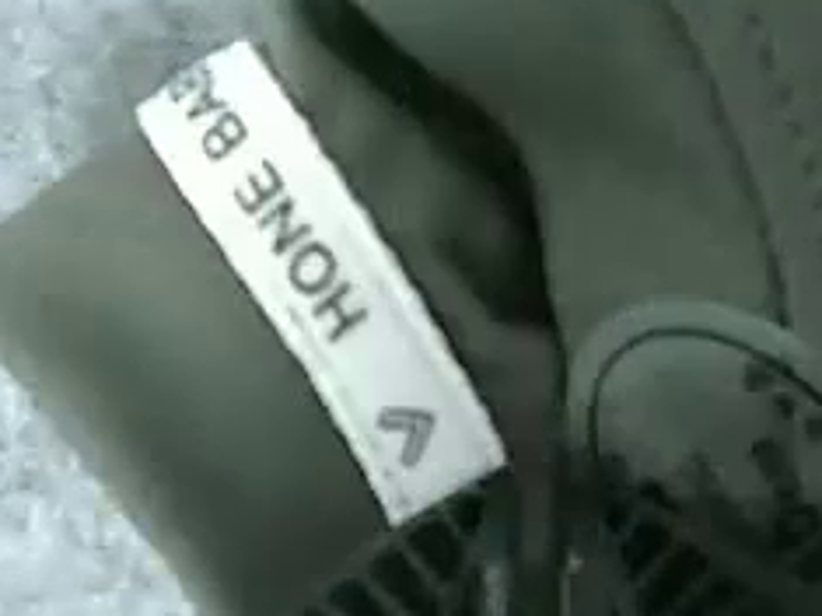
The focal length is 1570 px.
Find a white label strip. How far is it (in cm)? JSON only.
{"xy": [246, 159], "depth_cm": 12.7}
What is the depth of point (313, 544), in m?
0.131
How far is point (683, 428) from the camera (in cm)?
13.0
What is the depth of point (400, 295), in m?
0.127
